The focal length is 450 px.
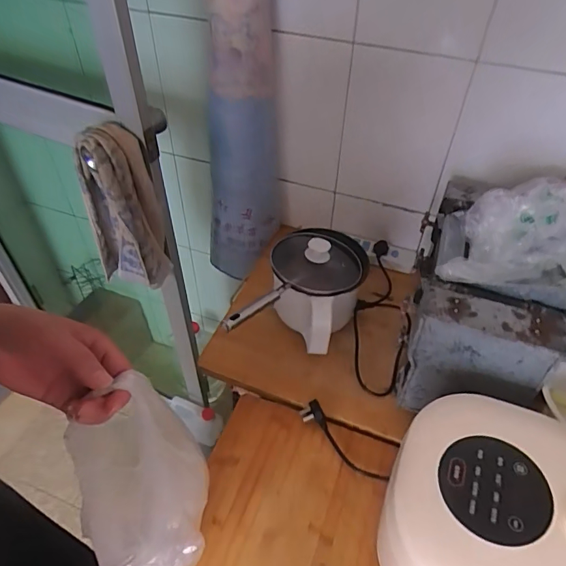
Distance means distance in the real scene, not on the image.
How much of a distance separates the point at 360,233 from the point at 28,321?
29.91 inches

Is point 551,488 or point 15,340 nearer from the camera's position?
point 15,340

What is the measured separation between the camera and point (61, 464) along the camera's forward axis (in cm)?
137.0

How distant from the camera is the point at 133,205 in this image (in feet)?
2.460

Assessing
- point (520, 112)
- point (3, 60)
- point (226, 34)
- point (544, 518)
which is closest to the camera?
point (544, 518)

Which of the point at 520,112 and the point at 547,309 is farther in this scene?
the point at 520,112

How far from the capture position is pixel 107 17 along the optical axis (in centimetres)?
55.9

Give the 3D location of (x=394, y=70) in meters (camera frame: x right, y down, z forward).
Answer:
(0.186, -0.356, 0.751)

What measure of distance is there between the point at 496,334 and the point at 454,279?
90mm

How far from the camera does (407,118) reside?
2.878 ft

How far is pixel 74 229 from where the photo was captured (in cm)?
129.3

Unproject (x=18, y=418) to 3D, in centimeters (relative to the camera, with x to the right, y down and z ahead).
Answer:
(-85.2, 43.8, 144.8)

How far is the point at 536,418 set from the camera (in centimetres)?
53.5

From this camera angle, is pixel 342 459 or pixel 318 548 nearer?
pixel 318 548

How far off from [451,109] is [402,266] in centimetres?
31.4

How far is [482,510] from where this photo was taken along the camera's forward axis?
46.1 centimetres

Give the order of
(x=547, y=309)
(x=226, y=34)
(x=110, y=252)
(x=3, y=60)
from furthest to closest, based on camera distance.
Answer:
(x=3, y=60), (x=110, y=252), (x=226, y=34), (x=547, y=309)

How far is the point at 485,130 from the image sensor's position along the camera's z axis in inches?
31.38

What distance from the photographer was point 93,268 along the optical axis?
1360mm

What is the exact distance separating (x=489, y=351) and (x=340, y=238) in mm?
334

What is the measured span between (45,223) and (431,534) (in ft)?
4.180

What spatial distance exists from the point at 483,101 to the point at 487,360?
18.02 inches

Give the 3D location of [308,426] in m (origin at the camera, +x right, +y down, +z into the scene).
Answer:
(0.040, 0.230, 0.722)
